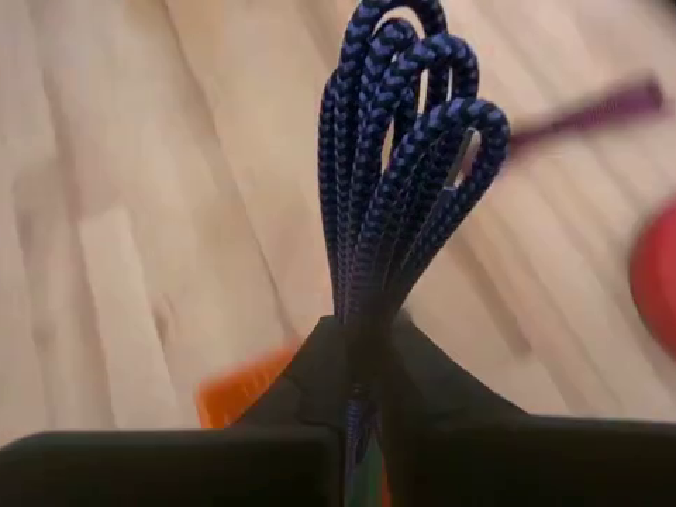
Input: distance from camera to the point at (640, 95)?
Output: 14.1 inches.
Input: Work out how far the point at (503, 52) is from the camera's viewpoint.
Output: 15.5 inches.
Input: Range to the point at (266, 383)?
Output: 9.6 inches.
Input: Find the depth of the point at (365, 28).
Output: 3.4 inches.
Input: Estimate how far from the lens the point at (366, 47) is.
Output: 3.4 inches.
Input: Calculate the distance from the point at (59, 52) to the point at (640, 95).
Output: 20.6 inches.
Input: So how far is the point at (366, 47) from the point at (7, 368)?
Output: 14.6 inches.
